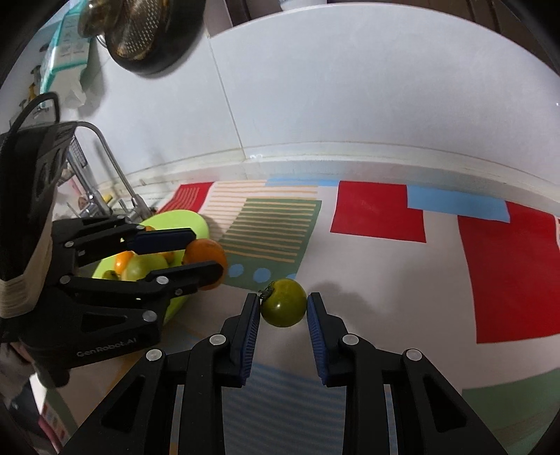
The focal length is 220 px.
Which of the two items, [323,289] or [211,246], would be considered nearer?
[211,246]

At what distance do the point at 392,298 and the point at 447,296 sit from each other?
5.4 cm

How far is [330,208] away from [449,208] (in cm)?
15.0

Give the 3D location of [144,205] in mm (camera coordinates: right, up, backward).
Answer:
(-277, 70, -365)

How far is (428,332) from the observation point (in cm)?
12.8

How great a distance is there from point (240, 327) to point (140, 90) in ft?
1.426

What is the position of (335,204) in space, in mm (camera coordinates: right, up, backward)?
(61, 43, -247)

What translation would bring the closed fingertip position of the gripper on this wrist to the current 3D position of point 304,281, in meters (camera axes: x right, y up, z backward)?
(0.018, 0.000, -0.061)

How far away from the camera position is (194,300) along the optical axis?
0.198 meters

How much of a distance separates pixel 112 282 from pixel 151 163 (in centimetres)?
42.2

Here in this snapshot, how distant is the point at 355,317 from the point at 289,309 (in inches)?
2.79

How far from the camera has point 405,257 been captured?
0.182 metres

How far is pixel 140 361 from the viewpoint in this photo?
58 mm

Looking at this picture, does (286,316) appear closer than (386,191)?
Yes

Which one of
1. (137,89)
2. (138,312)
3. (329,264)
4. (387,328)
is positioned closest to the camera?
(138,312)

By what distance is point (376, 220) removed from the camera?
21.8cm

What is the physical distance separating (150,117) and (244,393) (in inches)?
17.67

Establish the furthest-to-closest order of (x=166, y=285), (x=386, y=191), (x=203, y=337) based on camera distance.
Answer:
1. (x=386, y=191)
2. (x=203, y=337)
3. (x=166, y=285)

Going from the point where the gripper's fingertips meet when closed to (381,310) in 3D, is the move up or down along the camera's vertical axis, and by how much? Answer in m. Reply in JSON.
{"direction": "down", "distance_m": 0.019}

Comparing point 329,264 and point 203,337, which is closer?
point 203,337

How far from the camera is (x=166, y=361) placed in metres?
0.065

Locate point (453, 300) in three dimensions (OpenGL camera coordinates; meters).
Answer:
(0.147, -0.051, -0.137)

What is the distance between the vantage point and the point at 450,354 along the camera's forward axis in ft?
0.358

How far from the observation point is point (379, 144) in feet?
0.763

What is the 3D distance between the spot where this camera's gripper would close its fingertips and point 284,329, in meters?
0.046

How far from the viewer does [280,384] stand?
130mm

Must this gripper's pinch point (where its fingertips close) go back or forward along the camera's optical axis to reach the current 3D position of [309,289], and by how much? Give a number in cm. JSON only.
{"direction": "forward", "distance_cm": 5.4}
